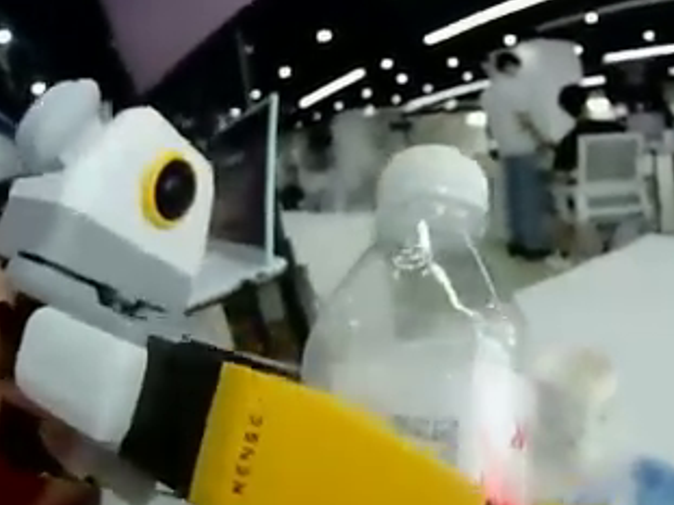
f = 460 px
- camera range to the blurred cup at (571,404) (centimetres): 29.9
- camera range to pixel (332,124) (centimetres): 539.8
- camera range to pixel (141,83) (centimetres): 86.0
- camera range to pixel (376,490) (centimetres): 6.5
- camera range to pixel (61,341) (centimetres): 8.1
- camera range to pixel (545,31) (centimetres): 474.1
